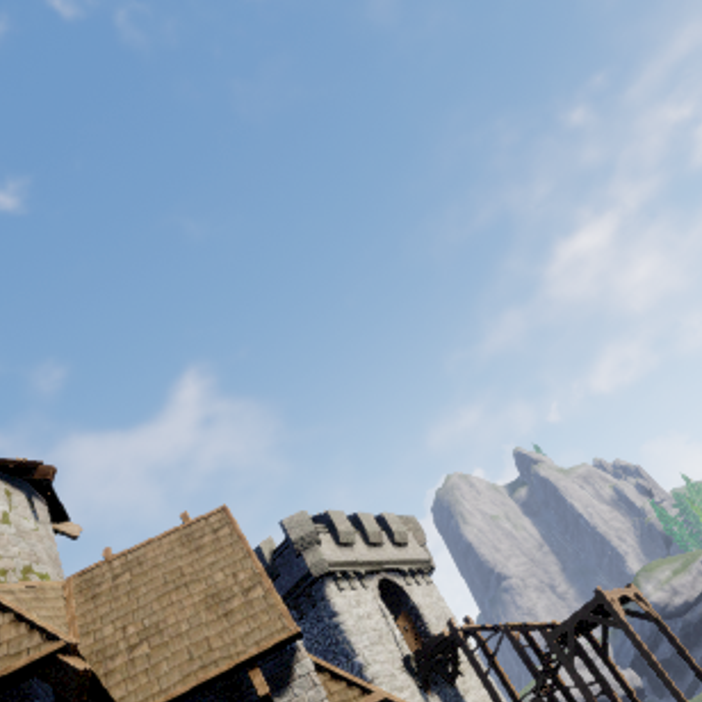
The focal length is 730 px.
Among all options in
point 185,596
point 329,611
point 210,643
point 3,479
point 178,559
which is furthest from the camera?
point 329,611

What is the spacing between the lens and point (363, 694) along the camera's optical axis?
10919 mm

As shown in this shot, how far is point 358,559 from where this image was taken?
130 feet

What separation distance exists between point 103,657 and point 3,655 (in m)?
3.67

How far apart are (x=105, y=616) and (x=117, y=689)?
64.8 inches

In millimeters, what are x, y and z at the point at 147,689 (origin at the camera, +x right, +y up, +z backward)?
(-2824, -4509, -10286)

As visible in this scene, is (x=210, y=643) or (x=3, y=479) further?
(x=3, y=479)

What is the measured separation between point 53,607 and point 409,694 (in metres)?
27.1

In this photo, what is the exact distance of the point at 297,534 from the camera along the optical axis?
37.7 meters

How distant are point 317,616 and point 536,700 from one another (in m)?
10.2

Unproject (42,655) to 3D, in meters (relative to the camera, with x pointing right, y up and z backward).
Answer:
(-3.10, -2.98, -7.40)

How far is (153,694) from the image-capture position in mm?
10221

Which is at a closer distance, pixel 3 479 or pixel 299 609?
pixel 3 479

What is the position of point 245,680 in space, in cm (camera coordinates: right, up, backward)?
(-153, -445, -1055)

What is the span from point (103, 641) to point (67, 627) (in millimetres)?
881

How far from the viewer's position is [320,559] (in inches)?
1471

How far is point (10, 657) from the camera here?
24.8ft

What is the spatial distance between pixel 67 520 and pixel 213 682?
785 centimetres

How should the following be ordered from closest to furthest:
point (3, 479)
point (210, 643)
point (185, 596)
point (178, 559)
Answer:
point (210, 643), point (185, 596), point (178, 559), point (3, 479)

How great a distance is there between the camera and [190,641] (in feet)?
35.8

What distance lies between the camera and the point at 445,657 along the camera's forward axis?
39.2 m

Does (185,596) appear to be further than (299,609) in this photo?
No

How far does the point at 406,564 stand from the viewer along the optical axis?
43126mm
